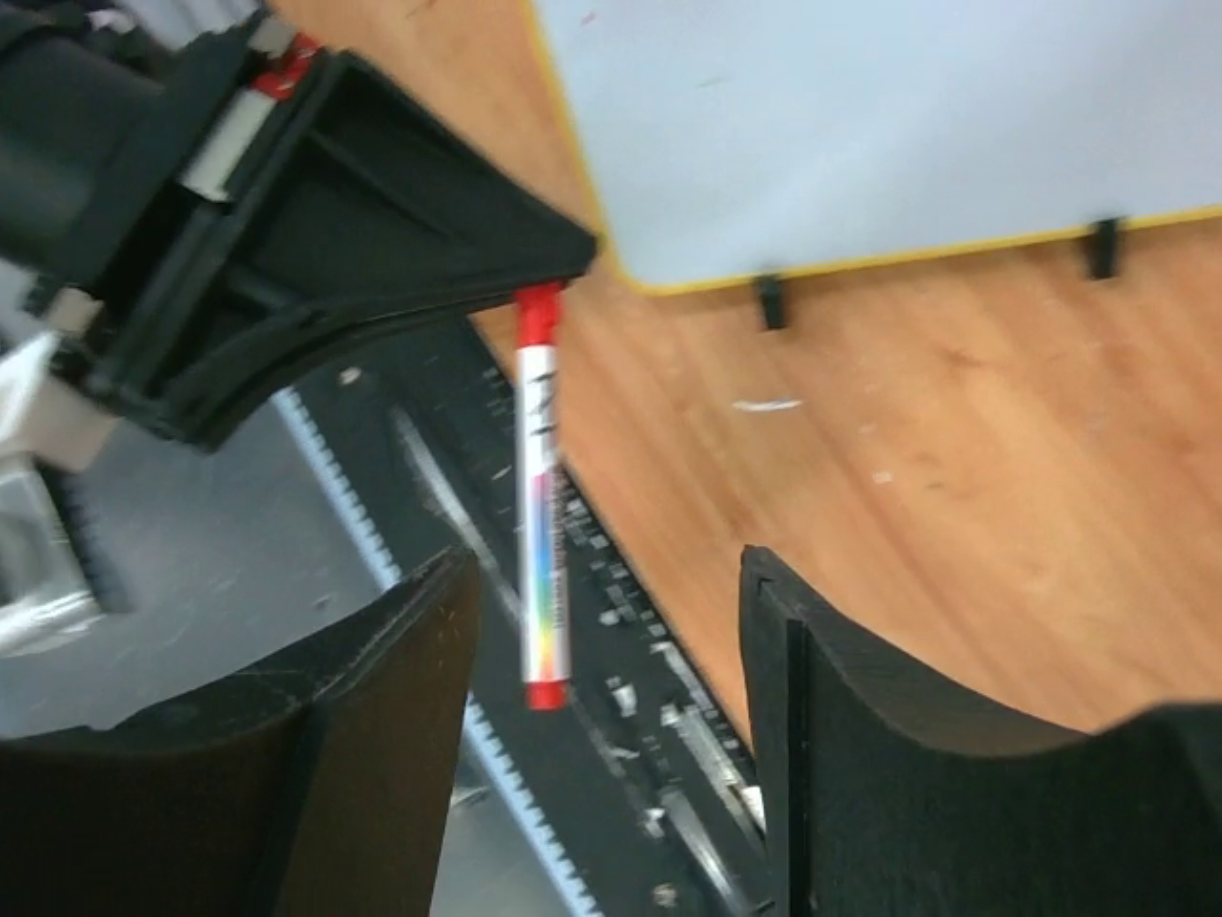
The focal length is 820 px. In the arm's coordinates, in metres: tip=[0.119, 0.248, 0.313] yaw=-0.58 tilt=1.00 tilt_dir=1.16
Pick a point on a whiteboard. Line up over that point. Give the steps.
Whiteboard: at (808, 134)
Where the gripper would land: (777, 553)
Gap right in the image ≈ 0.026 m
Gap up in the image ≈ 0.183 m
Image right, in the arm's axes = (cos(yaw), sin(yaw)) = (cos(-0.58), sin(-0.58)) = (0.836, -0.548)
Image up, in the arm's axes = (-sin(yaw), cos(yaw)) = (0.548, 0.836)
Move = gap right × image right + gap up × image up = 0.026 × (0.836, -0.548) + 0.183 × (0.548, 0.836) = (0.122, 0.139) m
New position = tip + move = (0.119, 0.248) + (0.122, 0.139) = (0.241, 0.387) m
Distance to move = √(0.122² + 0.139²) = 0.185 m
Lined up before the move (within 0.02 m)? 0.185 ≥ 0.02, so no
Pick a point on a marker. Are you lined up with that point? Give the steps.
Marker: at (545, 602)
Where the gripper would land: (777, 553)
Gap right in the image ≈ -0.039 m
Gap up in the image ≈ -0.012 m
Image right, in the arm's axes = (cos(yaw), sin(yaw)) = (cos(-0.58), sin(-0.58)) = (0.836, -0.548)
Image up, in the arm's axes = (-sin(yaw), cos(yaw)) = (0.548, 0.836)
Move = gap right × image right + gap up × image up = -0.039 × (0.836, -0.548) + (-0.012) × (0.548, 0.836) = (-0.039, 0.011) m
New position = tip + move = (0.119, 0.248) + (-0.039, 0.011) = (0.080, 0.259) m
Distance to move = √((-0.039)² + 0.011²) = 0.041 m
Lined up (within 0.02 m)? 0.041 ≥ 0.02, so no
